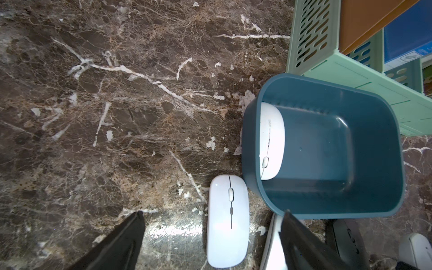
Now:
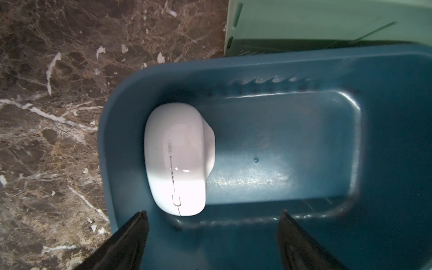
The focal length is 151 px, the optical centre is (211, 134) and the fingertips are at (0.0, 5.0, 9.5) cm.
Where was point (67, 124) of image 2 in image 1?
[183, 102]
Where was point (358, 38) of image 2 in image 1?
[355, 87]
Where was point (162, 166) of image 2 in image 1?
[263, 134]
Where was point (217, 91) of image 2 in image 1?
[282, 102]
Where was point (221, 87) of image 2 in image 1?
[287, 99]
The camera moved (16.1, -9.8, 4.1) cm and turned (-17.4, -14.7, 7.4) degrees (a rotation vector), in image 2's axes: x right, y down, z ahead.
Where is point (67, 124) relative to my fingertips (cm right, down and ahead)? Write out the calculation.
Same point in image 1: (183, 102)
Lens distortion: small
Without the rotation = (183, 102) rotated by (17.4, 14.7, -7.4) degrees = (214, 52)
Shift in x = 214 - 67 = 147 px
Pixels from centre = 214 - 211 = 3 px
Depth = (focal length * move right - pixels from centre * move ahead) / shift = (151 * 16.1 - 3 * 4.1) / 147 = (2431.1 - 12.3) / 147 = 2418.8 / 147 = 16.5 cm
Right of the camera = (x - centre x) * depth / focal length = (67 - 211) * 16.5 / 151 = -15.7 cm
Down from the camera = (y - centre y) * depth / focal length = (124 - 134) * 16.5 / 151 = -1.1 cm
From the fingertips = (right, down, depth) - fingertips = (-15.7, -1.1, 16.5) - (0.0, 5.0, 9.5) = (-15.7, -6.1, 7.0) cm
Is that point where the fingertips would close? no
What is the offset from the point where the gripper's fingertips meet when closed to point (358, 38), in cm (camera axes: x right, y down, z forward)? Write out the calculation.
Same point in image 1: (355, 87)
Lens distortion: small
Without the rotation = (355, 87) rotated by (17.4, 14.7, -7.4) degrees = (496, -46)
Shift in x = 496 - 358 = 138 px
Pixels from centre = 496 - 211 = 285 px
Depth = (focal length * move right - pixels from centre * move ahead) / shift = (151 * 16.1 - 285 * 4.1) / 138 = (2431.1 - 1168.5) / 138 = 1262.6 / 138 = 9.1 cm
Right of the camera: about 8.9 cm
Down from the camera: about -5.5 cm
From the fingertips = (right, down, depth) - fingertips = (8.9, -5.5, 9.1) - (0.0, 5.0, 9.5) = (8.9, -10.5, -0.4) cm
Is that point where the fingertips would close? no
